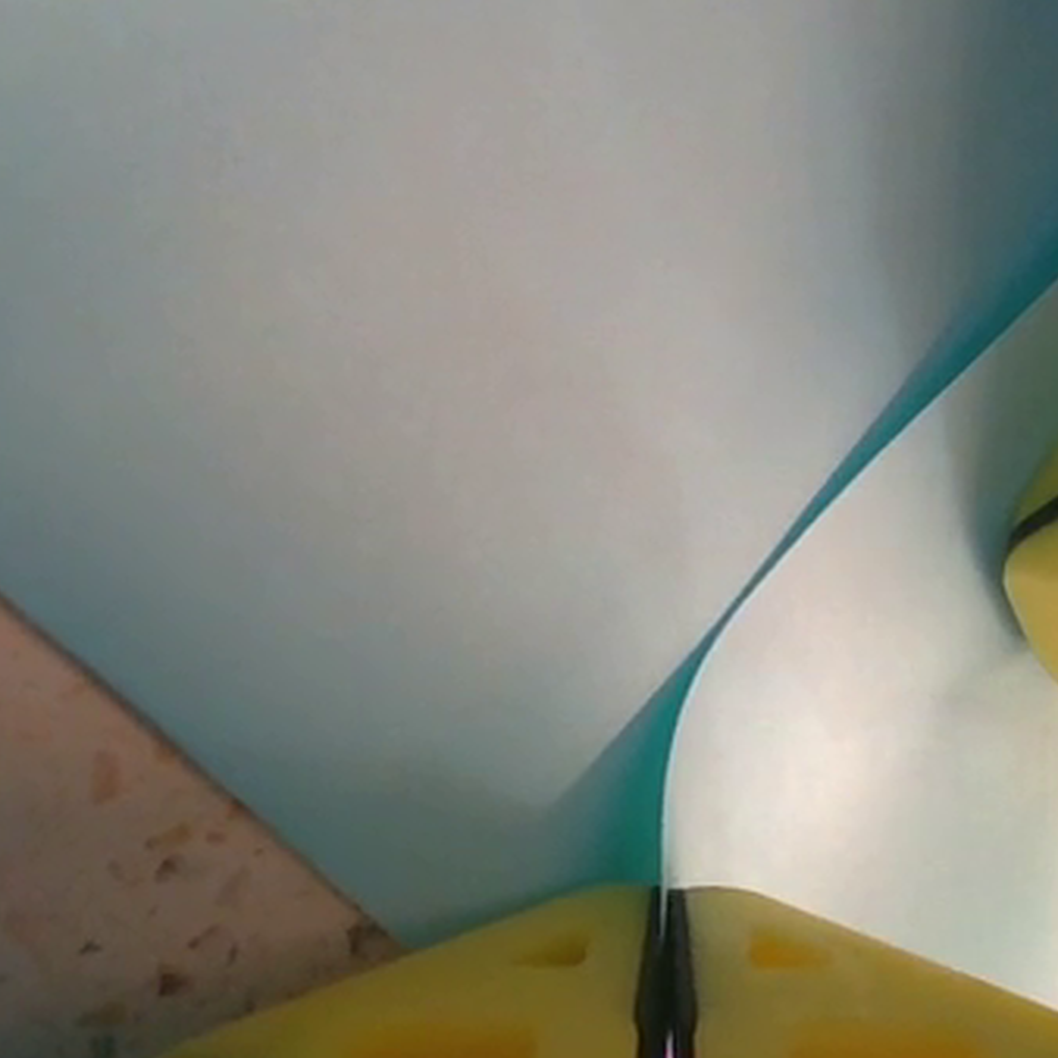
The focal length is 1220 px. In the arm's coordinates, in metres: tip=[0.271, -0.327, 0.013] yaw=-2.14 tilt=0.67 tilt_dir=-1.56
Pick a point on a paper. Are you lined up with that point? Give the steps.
Paper: pixel (355, 208)
Going straight down, the gripper lands at: (648, 929)
Error right in the image: about -0.023 m
Error up in the image: about 0.054 m
Image right, in the arm's axes = (cos(yaw), sin(yaw)) = (cos(-2.14), sin(-2.14)) = (-0.539, -0.842)
Image up, in the arm's axes = (-sin(yaw), cos(yaw)) = (0.842, -0.539)
Move = error right * image right + error up * image up = -0.023 * (-0.539, -0.842) + 0.054 * (0.842, -0.539) = (0.058, -0.010) m
New position = tip + move = (0.271, -0.327) + (0.058, -0.010) = (0.329, -0.337) m
Distance to move = sqrt(0.058^2 + (-0.010)^2) = 0.059 m
Lined up (within 0.02 m)? 0.059 >= 0.02, so no
